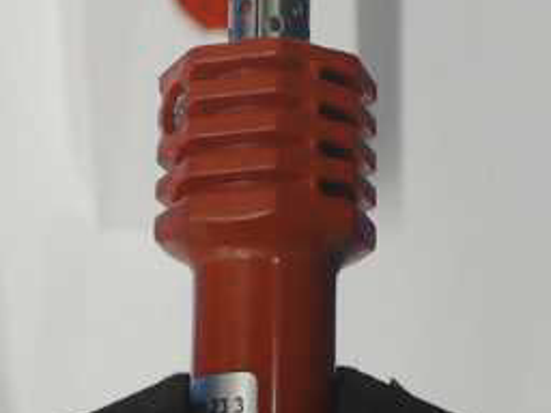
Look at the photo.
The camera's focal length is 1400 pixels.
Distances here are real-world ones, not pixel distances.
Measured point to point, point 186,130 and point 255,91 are 0.9 centimetres apart.
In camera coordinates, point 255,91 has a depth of 15.2 centimetres.
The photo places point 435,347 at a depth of 33.1 centimetres.
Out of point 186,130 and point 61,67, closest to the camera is point 186,130.
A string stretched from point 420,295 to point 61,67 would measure 9.7 centimetres.
